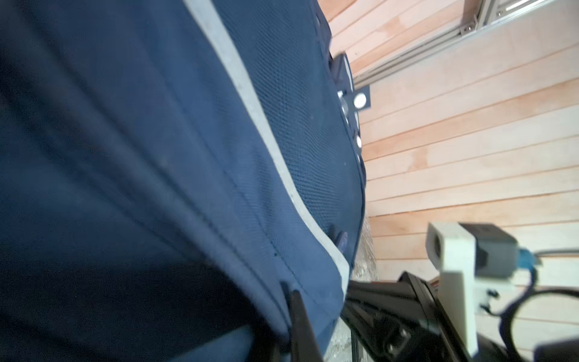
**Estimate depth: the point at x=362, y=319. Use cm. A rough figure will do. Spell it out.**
Twenty centimetres.

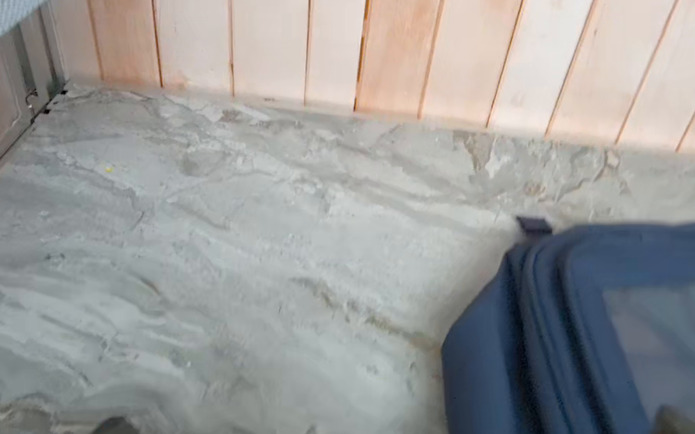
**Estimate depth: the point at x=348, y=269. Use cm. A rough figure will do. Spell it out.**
Thirty-five centimetres.

